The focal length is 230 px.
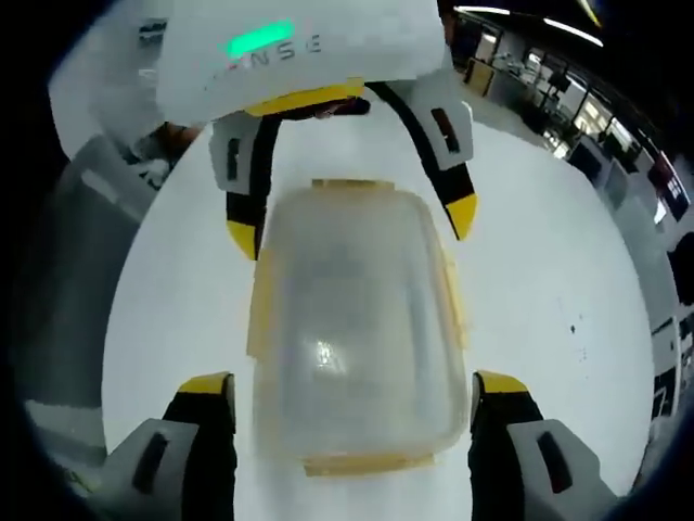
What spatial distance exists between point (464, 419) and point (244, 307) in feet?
0.702

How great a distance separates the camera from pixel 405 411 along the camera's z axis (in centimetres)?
14.5

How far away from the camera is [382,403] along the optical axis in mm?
149

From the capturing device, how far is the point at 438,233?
0.776ft

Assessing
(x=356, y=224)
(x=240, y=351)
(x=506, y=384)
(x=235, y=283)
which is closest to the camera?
(x=506, y=384)

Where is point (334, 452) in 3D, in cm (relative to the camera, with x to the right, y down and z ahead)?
(-1.1, 13.8, 12.9)

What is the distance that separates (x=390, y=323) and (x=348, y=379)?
0.181ft

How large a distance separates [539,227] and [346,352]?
0.338 metres

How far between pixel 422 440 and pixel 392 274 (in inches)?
5.74

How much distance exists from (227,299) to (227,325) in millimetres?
25

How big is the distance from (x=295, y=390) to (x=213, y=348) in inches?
3.22

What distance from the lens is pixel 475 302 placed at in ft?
0.657

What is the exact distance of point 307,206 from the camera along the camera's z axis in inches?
9.14

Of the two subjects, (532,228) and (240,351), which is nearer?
(240,351)

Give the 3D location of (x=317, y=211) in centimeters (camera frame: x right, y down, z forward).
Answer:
(-3.4, -5.6, 22.9)

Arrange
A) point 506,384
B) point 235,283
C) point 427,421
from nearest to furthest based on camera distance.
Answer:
point 506,384
point 427,421
point 235,283

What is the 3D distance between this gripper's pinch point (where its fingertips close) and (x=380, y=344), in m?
0.042

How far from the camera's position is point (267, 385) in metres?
0.152

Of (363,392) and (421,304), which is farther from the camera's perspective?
(421,304)

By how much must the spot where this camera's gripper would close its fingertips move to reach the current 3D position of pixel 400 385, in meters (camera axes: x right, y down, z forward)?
(0.027, 0.035, 0.027)

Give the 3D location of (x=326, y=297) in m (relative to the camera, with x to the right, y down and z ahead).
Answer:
(-0.019, 0.027, 0.189)

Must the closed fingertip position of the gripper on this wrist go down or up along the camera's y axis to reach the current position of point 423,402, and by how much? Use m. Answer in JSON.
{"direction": "down", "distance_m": 0.049}

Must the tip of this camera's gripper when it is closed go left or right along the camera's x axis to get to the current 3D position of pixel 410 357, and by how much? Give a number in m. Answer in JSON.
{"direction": "right", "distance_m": 0.036}

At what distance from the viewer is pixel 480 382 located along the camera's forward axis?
3.15 inches

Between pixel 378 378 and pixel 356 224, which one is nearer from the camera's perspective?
pixel 378 378

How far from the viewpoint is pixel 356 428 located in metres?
0.139

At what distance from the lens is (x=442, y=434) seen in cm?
13.4
